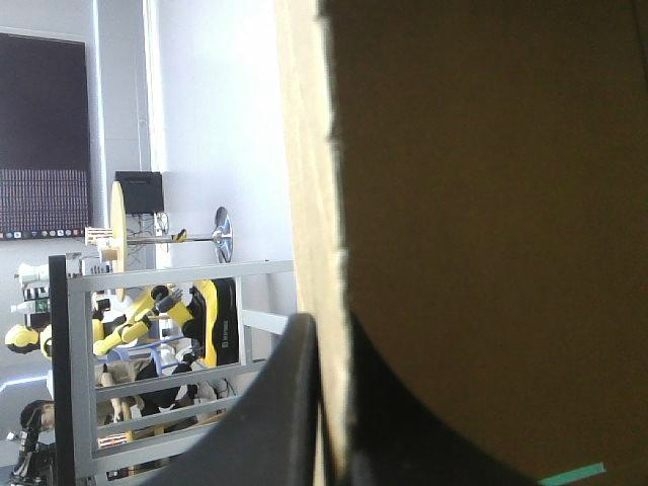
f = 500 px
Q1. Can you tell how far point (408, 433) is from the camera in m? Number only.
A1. 0.07

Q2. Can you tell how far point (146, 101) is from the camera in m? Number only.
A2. 4.15

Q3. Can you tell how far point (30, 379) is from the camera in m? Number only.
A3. 3.43

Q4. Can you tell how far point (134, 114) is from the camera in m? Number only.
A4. 4.08

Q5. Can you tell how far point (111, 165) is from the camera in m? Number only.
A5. 3.98

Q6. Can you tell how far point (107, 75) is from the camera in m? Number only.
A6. 4.00

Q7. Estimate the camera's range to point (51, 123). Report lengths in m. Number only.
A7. 3.79

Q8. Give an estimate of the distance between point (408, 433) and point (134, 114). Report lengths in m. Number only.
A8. 4.38

